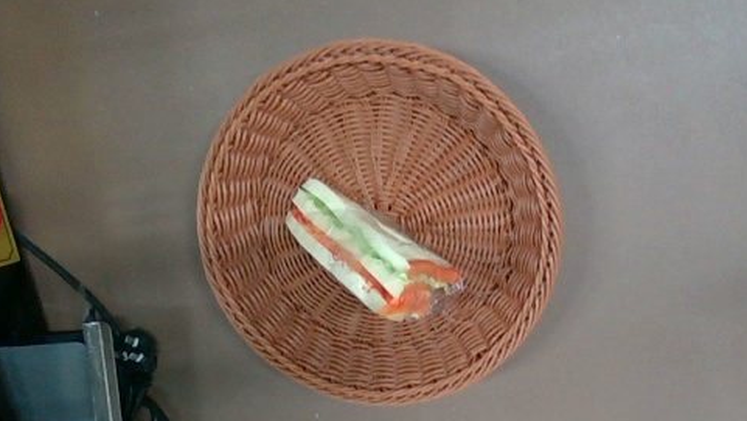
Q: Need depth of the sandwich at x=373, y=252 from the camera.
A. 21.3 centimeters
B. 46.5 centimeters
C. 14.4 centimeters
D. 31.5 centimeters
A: B. 46.5 centimeters
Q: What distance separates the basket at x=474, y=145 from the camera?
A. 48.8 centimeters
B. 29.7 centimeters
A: A. 48.8 centimeters
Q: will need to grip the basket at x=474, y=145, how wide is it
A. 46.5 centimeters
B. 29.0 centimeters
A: B. 29.0 centimeters
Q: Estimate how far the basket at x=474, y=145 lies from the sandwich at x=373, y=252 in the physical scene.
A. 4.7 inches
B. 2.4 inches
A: A. 4.7 inches
